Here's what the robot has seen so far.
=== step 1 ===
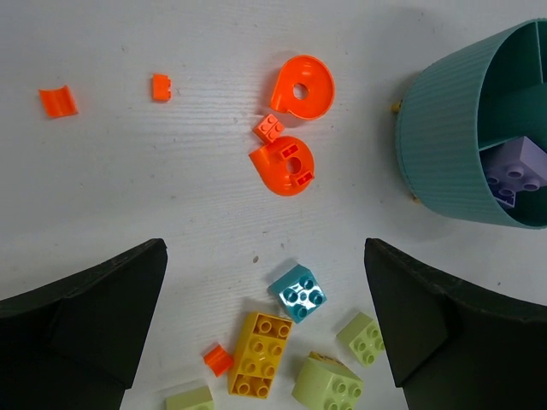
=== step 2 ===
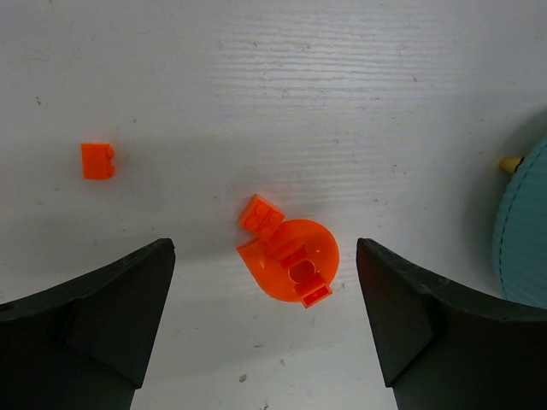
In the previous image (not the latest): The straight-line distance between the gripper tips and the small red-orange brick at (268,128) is 5 in.
